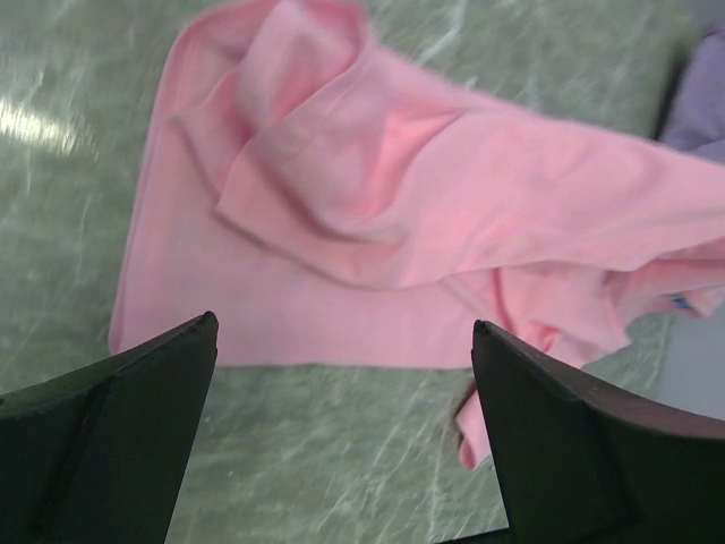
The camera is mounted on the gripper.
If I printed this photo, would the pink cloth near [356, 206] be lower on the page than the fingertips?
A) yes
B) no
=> B)
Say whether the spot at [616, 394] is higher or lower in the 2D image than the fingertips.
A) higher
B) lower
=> B)
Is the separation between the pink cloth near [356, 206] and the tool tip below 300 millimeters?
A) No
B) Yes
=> B)
